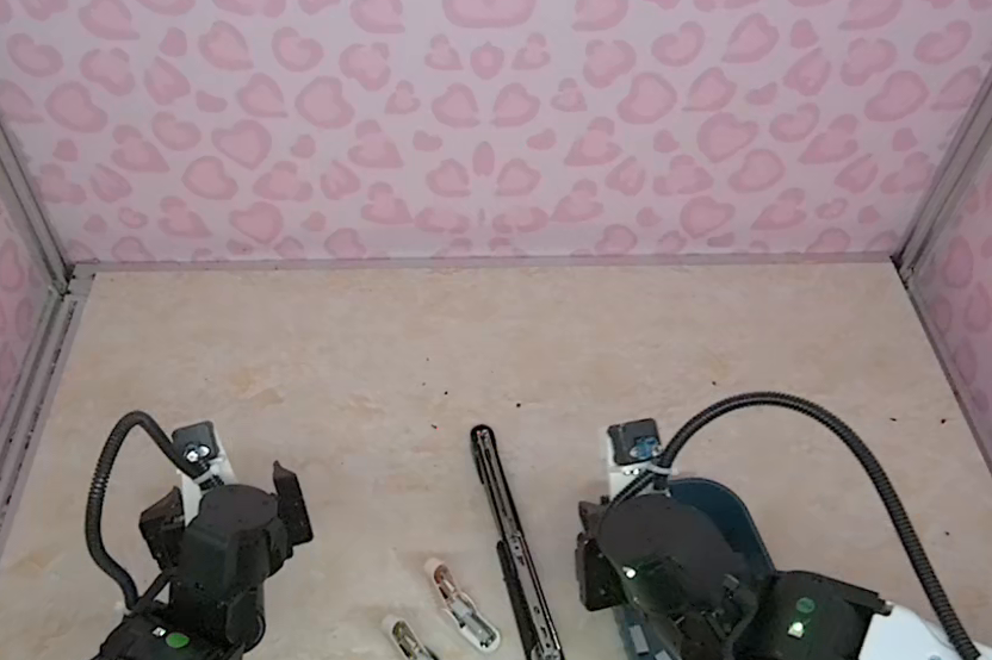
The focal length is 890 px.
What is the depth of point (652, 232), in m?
1.241
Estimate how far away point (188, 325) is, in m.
1.191
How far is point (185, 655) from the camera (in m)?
0.609
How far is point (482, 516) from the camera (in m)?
0.990
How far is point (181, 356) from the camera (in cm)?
114.3
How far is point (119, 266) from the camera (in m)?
1.267
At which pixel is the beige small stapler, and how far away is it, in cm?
(416, 658), 86.5 cm
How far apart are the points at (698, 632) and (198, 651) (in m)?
0.337
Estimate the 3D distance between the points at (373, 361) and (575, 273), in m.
0.312
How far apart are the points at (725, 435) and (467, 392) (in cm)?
31.1
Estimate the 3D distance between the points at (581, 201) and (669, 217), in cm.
12.7
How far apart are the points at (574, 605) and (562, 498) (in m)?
0.130
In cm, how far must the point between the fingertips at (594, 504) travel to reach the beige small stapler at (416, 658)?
24.3
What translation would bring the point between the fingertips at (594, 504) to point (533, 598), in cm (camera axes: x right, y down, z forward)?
-4.1, 11.6, 11.4
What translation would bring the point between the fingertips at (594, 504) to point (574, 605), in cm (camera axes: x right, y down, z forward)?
0.3, 13.0, 13.7
